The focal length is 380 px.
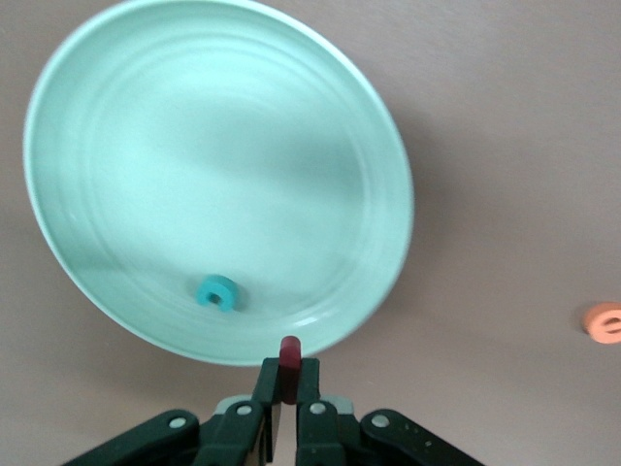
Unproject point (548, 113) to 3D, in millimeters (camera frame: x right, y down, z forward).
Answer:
(116, -61, 184)

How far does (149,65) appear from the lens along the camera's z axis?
183 millimetres

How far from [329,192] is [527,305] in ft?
0.466

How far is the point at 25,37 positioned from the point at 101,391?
0.245 metres

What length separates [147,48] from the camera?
0.177m

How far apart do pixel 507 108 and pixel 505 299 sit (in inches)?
4.48

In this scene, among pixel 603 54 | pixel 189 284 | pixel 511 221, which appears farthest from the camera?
pixel 189 284

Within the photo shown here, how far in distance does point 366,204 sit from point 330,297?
0.060 metres

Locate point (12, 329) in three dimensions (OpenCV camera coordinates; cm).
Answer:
(-21.9, 6.7, 27.0)

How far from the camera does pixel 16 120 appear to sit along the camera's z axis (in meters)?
0.206

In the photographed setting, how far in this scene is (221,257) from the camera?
227 mm

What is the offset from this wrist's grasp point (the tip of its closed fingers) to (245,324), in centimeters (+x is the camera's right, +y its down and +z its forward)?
(-3.3, -0.7, 7.3)

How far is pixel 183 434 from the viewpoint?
0.345ft

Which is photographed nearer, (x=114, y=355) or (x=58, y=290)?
(x=58, y=290)

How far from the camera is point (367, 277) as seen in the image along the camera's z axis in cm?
20.9

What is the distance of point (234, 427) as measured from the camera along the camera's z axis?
0.352 feet

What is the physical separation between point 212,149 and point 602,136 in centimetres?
19.9

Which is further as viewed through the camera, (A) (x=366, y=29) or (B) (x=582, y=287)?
(B) (x=582, y=287)

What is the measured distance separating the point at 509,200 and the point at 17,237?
29.8 cm

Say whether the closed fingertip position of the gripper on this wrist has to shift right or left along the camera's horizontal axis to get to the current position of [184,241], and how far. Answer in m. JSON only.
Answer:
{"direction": "left", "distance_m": 0.067}

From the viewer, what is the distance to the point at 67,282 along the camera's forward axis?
249mm

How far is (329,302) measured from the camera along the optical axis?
22.3 centimetres

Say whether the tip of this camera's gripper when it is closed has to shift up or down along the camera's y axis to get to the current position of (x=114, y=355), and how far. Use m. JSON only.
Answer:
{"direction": "down", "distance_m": 0.025}

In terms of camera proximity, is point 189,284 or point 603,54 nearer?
point 603,54

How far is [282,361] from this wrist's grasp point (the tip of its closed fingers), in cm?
1.7

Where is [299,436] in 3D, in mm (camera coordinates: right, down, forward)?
(-4, 54, 101)

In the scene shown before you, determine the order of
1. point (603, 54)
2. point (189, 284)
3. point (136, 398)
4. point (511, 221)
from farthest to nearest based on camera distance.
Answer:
1. point (136, 398)
2. point (189, 284)
3. point (511, 221)
4. point (603, 54)
